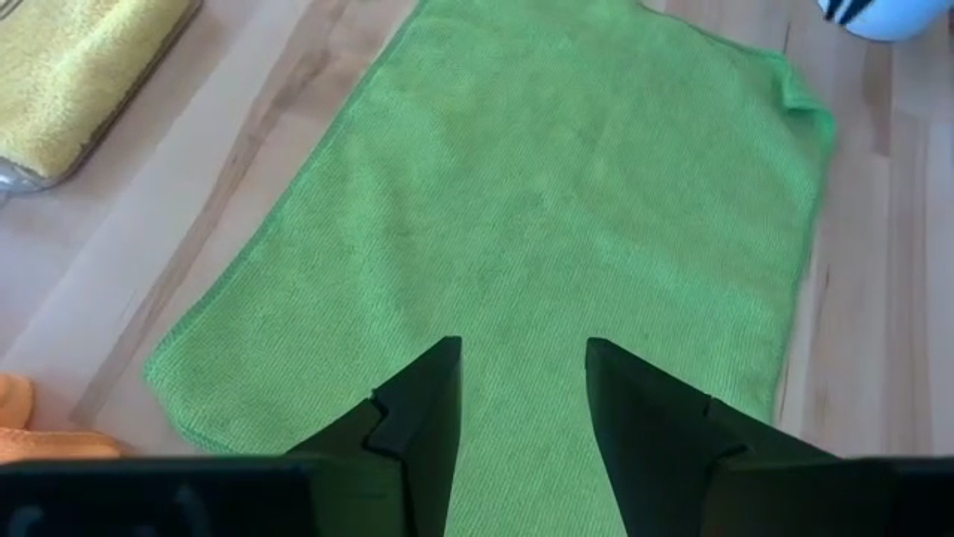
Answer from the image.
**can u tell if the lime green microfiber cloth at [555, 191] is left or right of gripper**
Right.

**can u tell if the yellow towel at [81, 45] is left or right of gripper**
Left.

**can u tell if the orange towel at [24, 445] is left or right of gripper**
Left.

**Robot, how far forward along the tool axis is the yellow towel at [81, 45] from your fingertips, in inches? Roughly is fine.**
8 inches.

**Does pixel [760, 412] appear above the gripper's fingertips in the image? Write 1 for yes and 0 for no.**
0.

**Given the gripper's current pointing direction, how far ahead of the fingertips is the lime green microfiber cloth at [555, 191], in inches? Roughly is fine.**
8 inches.

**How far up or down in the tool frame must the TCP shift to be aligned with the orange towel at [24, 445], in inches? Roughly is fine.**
3 inches down.

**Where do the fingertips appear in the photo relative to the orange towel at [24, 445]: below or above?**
Above.

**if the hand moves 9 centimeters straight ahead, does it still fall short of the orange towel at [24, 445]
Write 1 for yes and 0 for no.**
0

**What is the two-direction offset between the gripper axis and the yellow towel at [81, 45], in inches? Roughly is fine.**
9 inches left; 3 inches up.

